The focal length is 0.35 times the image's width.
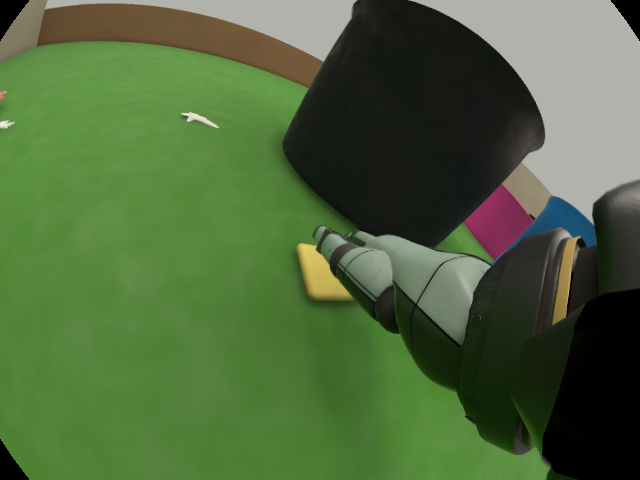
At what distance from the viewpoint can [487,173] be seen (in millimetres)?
313

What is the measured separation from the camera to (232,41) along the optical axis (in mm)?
1242

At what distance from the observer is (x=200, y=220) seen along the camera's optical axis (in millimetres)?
243

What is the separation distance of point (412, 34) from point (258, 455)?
1.701 feet

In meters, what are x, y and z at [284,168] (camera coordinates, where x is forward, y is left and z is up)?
(0.435, 0.071, 0.143)

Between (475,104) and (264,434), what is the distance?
45.8 cm

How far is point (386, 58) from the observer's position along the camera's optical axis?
0.259 m

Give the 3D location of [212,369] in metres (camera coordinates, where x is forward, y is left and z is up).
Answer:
(0.148, 0.087, -0.104)

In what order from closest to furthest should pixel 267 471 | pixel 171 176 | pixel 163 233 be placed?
pixel 267 471
pixel 163 233
pixel 171 176

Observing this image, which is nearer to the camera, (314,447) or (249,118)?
(314,447)

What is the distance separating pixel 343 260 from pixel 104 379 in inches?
7.71

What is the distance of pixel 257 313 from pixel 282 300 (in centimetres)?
3.4

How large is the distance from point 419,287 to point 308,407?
16.9 cm

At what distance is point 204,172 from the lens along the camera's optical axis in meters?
0.303

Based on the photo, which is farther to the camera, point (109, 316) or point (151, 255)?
point (151, 255)

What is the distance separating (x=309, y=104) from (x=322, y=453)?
1.722ft

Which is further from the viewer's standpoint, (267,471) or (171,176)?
(171,176)

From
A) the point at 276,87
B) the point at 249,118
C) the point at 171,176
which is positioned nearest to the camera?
the point at 171,176

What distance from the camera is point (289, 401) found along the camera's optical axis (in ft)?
0.525

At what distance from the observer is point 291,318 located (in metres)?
0.222

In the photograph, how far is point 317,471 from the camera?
0.119 meters

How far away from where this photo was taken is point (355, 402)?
0.608 ft

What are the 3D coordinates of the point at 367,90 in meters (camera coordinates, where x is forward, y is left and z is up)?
(0.297, -0.074, 0.234)
